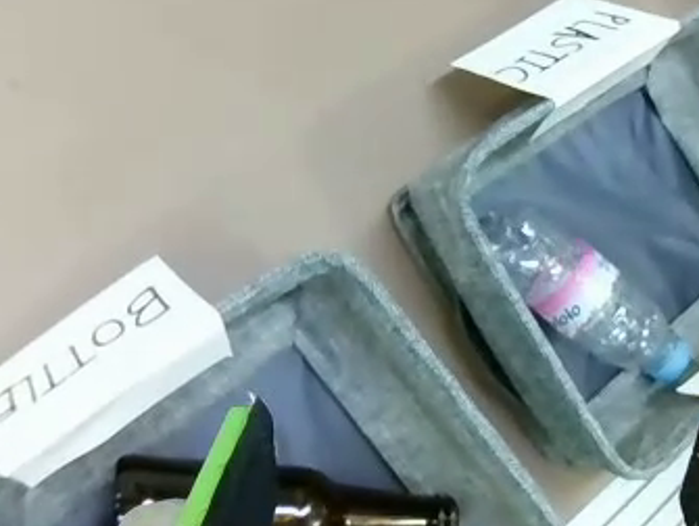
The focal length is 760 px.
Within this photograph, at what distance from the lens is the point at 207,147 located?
462 mm

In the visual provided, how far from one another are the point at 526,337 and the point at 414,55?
0.223 metres

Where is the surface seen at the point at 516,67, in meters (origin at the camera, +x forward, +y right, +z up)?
(0.454, 0.103, 0.122)

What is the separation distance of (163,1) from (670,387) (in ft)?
1.422

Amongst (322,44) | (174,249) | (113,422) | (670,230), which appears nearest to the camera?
(113,422)

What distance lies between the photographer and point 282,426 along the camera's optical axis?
0.440 meters

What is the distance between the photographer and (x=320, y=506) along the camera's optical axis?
1.270 feet

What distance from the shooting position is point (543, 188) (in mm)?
511

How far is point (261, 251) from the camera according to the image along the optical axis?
46.1 centimetres

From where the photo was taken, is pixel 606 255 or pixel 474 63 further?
pixel 606 255

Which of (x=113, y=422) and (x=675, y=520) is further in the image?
(x=675, y=520)

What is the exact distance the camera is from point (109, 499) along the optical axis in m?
0.403

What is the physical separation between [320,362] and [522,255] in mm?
139

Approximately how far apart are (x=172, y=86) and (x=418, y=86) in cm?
16.7

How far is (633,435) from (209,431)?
10.84 inches

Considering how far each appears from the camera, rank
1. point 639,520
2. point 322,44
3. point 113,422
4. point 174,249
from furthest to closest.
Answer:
point 639,520
point 322,44
point 174,249
point 113,422

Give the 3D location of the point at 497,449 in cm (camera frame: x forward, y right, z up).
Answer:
(36.7, 7.3, -9.4)

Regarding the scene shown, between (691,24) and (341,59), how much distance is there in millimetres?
246

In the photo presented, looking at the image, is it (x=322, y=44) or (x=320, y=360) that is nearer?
(x=320, y=360)

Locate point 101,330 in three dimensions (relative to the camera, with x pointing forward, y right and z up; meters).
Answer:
(0.381, -0.130, -0.035)

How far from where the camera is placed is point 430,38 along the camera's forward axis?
519mm

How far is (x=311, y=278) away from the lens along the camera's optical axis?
41.7cm

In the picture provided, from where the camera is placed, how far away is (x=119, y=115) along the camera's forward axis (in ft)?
1.478
